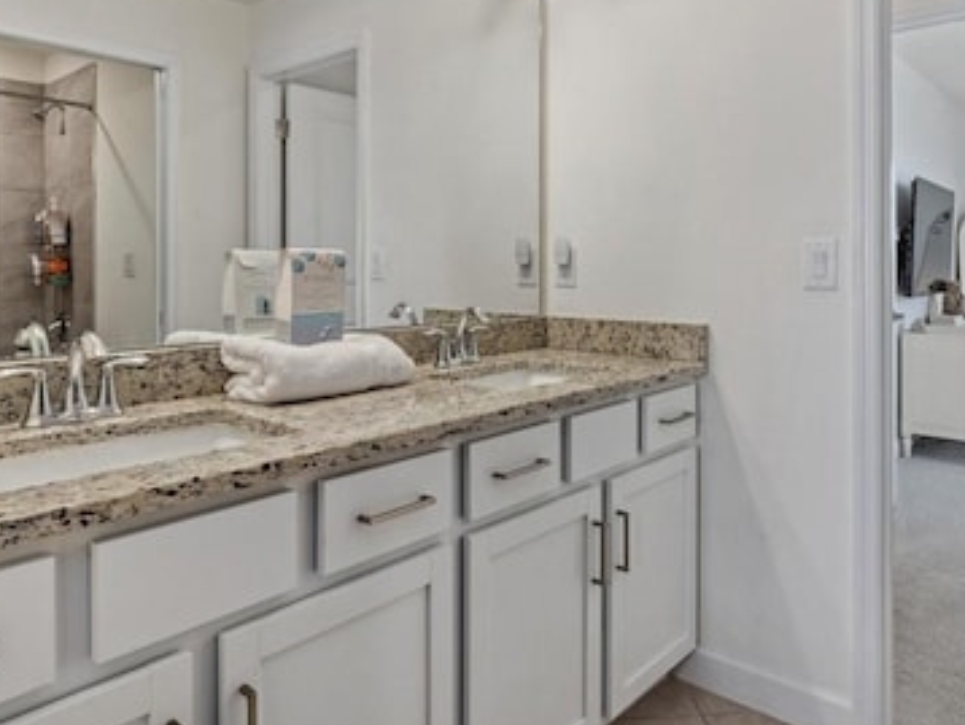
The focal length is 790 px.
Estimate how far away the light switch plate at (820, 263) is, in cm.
184.0
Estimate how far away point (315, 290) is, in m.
1.78
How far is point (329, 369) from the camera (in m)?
1.53
